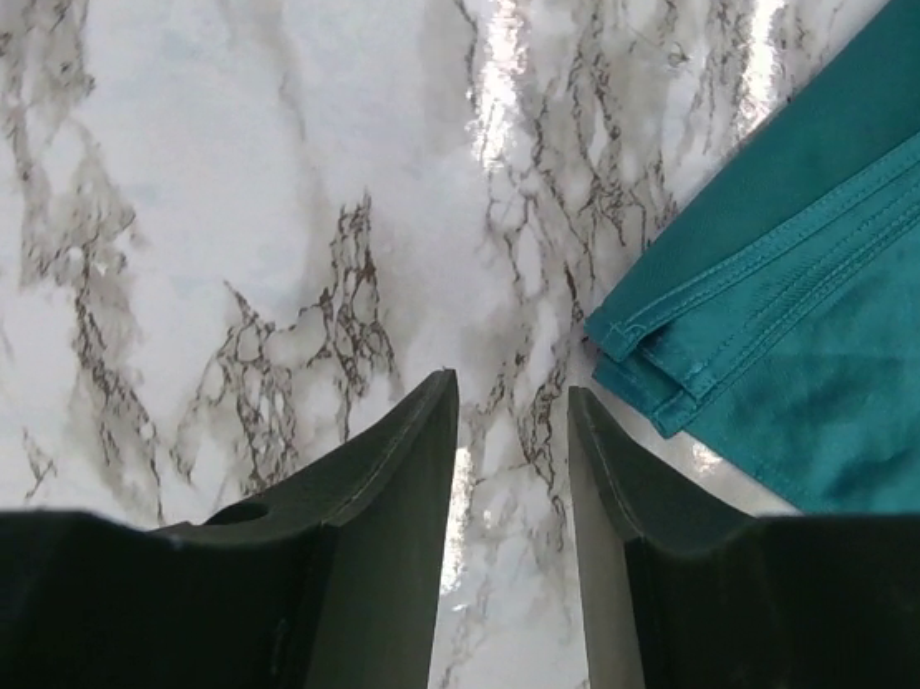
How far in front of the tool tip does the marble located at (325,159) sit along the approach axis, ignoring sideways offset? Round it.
approx. 10cm
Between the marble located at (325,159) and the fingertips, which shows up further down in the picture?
the fingertips
